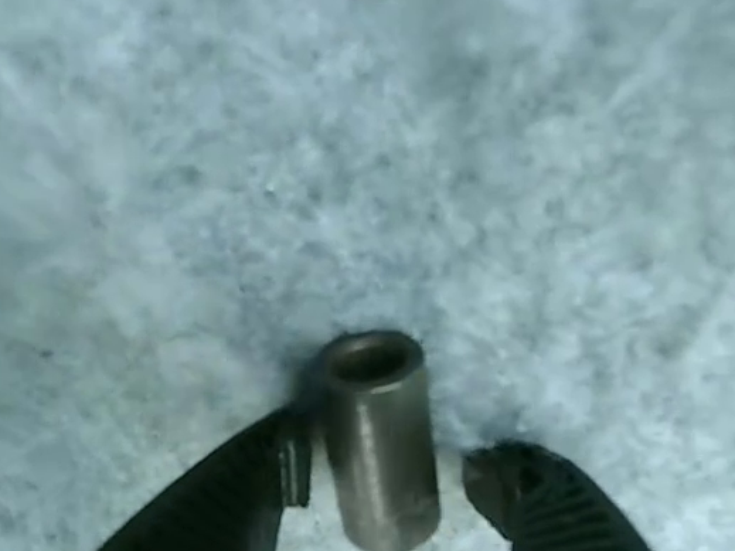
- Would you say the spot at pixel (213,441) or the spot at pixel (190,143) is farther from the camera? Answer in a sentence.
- The more distant is the spot at pixel (213,441).
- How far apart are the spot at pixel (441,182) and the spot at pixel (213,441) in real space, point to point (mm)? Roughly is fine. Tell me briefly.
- approx 67 millimetres
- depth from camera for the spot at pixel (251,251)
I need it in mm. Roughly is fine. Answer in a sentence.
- Its depth is about 101 millimetres.
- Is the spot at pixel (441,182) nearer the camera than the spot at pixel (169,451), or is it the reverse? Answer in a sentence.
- It's the spot at pixel (441,182).
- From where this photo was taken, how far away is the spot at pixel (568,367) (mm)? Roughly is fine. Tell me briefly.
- Somewhere near 102 millimetres.
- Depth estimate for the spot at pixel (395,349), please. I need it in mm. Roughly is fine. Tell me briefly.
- Depth: 102 millimetres.
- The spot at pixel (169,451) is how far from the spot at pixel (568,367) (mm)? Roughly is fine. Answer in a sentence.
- The distance is about 76 millimetres.
